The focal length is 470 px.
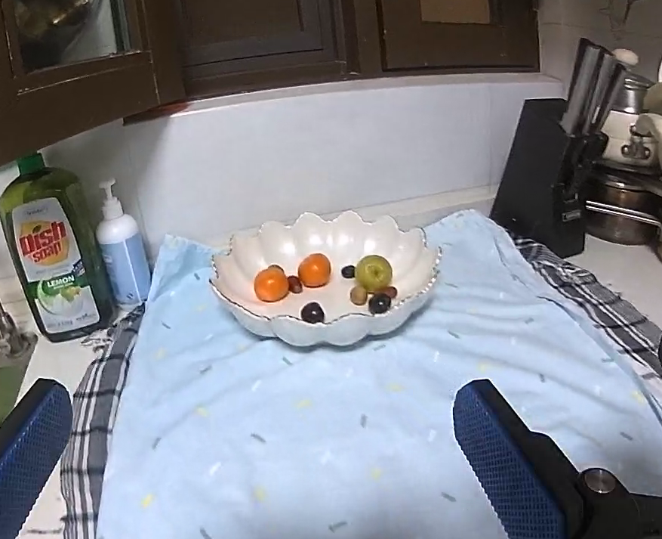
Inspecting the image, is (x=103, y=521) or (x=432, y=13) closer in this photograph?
(x=103, y=521)

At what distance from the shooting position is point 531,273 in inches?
24.78

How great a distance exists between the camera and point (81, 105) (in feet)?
1.349

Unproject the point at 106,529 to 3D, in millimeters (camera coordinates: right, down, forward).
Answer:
(-171, 213, 299)

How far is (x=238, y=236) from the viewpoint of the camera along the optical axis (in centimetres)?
63.0

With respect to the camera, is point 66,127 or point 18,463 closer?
point 18,463

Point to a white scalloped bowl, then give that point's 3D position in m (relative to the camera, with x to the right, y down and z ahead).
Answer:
(408, 240), at (0.106, -0.039, 0.626)

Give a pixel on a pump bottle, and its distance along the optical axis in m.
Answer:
[123,251], 0.559 m

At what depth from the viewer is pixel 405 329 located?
540mm

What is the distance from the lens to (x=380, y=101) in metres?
0.667

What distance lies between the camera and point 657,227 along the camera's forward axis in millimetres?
639

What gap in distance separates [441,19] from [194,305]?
0.627 m

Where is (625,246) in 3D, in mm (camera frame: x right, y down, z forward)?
(518, -33, 692)

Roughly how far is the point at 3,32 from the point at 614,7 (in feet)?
3.044

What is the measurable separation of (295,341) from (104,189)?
1.020 ft

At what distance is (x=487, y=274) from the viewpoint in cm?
63.7

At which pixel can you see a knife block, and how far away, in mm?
(555, 168), 602 mm

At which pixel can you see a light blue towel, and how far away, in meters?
(314, 463), 0.376 meters

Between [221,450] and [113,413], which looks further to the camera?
[113,413]

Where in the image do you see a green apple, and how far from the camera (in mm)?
(374, 272), 583 mm

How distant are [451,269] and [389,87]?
0.286 m

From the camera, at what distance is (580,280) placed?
1.987 feet
